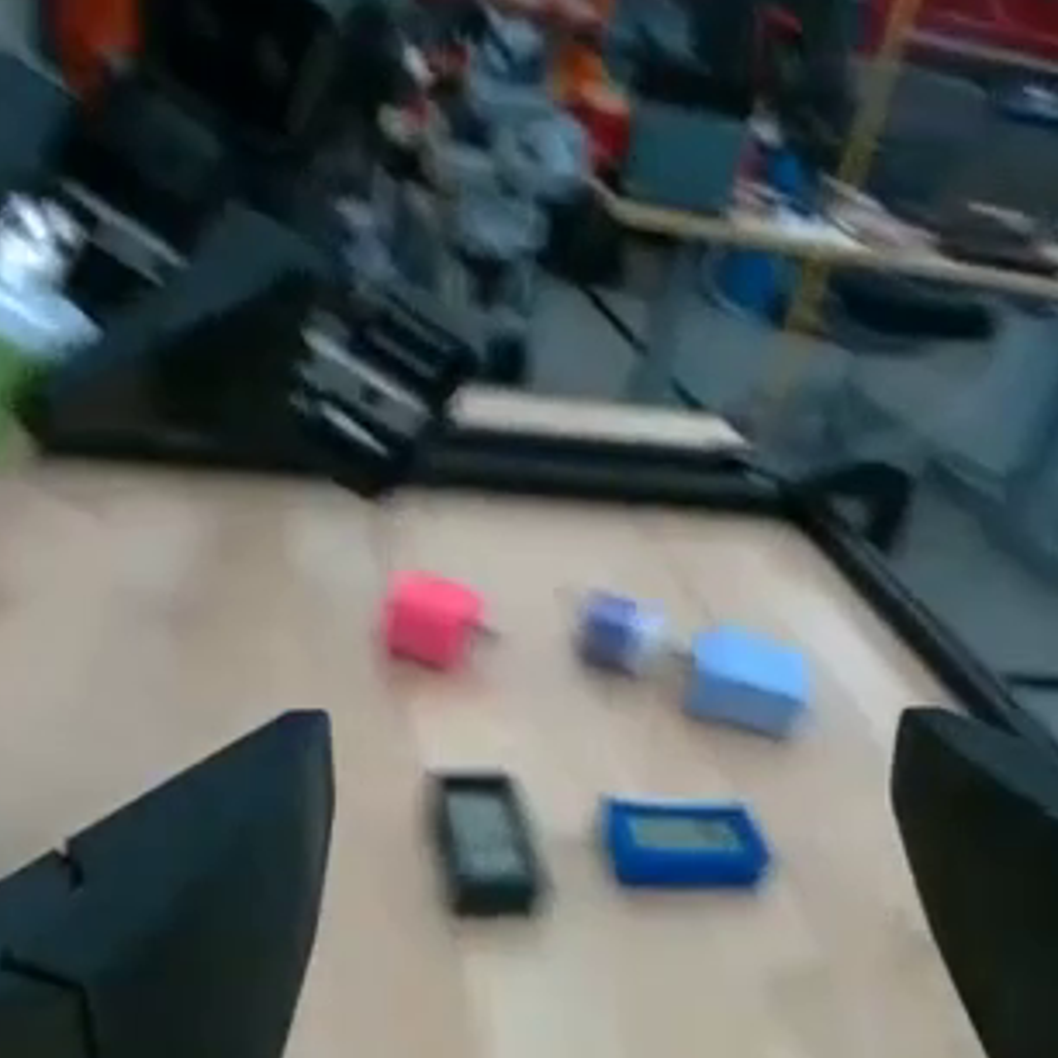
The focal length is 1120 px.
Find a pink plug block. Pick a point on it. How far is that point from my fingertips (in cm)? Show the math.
Where the fingertips would meet: pixel (614, 748), depth ~ 10.9 cm
Pink plug block: pixel (433, 610), depth ~ 52.2 cm
Forward = object depth - fingertip depth = 52.2 - 10.9 = 41.3 cm
Right of the fingertips ~ -4.4 cm
Down from the fingertips ~ 0.6 cm
Total distance = sqrt(forward**2 + right**2 + down**2) = sqrt(41.3**2 + (-4.4)**2 + 0.6**2) = 41.5 cm
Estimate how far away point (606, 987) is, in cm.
38.1
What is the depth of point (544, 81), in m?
2.132
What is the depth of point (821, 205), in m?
2.545
